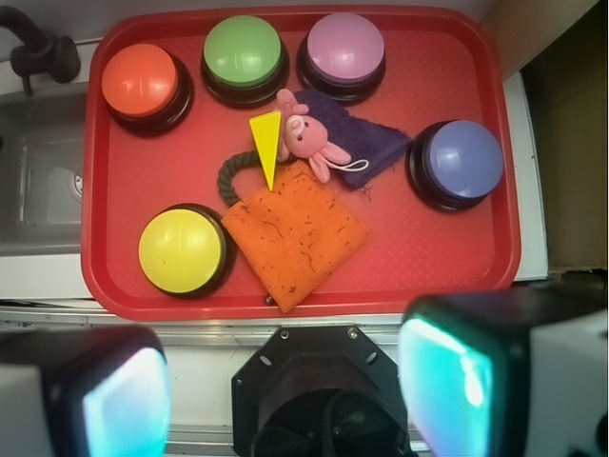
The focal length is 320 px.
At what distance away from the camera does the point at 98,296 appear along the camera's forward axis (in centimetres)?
27.5

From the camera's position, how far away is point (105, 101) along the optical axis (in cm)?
29.5

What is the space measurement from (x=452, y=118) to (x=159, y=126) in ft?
0.944

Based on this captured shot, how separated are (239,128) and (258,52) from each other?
0.069 meters

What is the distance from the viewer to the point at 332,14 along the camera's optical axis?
0.285m

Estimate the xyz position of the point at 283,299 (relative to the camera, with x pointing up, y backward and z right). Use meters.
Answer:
(-0.056, -0.264, -0.005)

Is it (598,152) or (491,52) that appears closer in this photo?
(598,152)

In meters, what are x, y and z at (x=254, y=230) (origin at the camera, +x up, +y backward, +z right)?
(0.002, -0.267, -0.029)

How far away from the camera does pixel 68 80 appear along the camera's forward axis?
30.5cm

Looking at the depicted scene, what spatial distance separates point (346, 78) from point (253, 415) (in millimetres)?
305

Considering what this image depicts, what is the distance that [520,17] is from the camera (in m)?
0.263

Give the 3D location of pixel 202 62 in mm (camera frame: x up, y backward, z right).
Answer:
(159, -286, -81)

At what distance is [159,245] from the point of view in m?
0.258

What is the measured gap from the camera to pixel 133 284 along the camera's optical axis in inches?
11.33

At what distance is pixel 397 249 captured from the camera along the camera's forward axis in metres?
0.293

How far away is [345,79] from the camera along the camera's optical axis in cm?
27.7

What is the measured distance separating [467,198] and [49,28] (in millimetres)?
447

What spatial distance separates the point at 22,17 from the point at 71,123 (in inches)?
4.14

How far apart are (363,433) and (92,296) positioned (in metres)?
0.249
